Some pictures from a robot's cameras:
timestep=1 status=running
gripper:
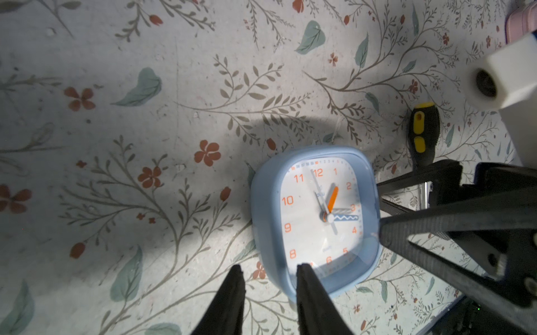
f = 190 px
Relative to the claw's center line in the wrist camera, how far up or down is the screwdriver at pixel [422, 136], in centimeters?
up by 2.4 cm
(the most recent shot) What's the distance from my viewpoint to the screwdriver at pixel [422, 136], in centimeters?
20.2 cm
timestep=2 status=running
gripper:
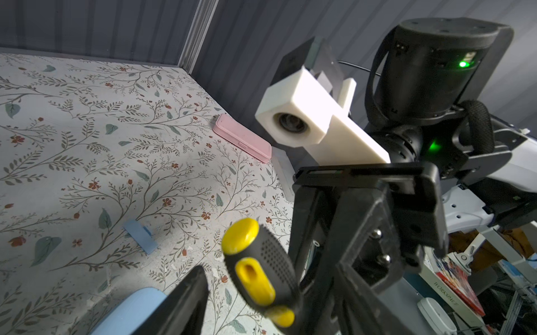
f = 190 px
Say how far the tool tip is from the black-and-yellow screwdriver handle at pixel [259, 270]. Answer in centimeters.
3.2 cm
